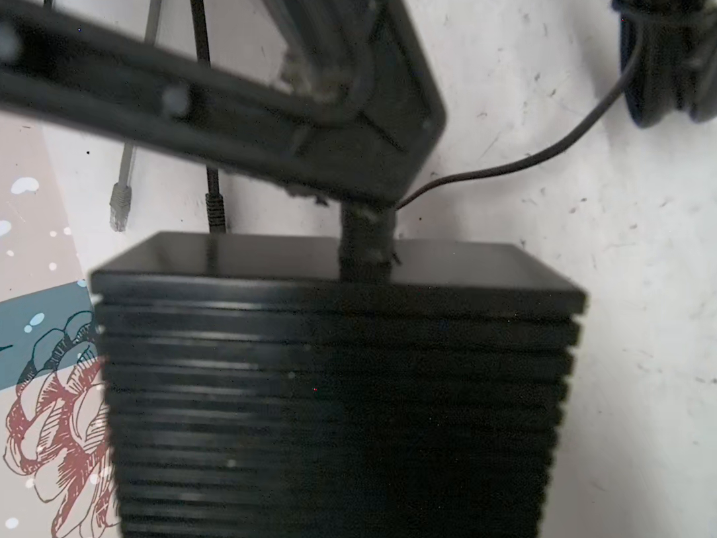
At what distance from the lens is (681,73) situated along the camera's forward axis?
86 mm

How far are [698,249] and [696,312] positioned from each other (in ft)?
0.049

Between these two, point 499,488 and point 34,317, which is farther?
point 34,317

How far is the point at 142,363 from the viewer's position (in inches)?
2.30

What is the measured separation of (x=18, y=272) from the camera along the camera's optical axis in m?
0.466

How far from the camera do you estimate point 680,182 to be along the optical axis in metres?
0.117

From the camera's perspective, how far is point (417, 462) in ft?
0.211

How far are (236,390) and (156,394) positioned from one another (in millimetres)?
11

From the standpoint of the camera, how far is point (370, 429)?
63mm

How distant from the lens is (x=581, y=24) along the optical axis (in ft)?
0.404

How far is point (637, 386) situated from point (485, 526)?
87 millimetres

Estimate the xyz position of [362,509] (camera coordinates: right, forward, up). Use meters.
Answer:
(0.000, 0.066, -0.033)

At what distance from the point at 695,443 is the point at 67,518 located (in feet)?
1.892

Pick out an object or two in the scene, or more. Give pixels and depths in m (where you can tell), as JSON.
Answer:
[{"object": "small black plug", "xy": [364, 245]}, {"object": "grey plug", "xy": [121, 206], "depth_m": 0.337}]

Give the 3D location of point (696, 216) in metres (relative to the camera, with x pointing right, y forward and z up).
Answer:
(0.081, 0.116, 0.012)

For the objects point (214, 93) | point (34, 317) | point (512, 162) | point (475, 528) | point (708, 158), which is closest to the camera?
point (214, 93)

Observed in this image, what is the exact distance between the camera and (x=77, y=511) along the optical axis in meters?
0.469

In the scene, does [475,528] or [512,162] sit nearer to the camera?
[475,528]
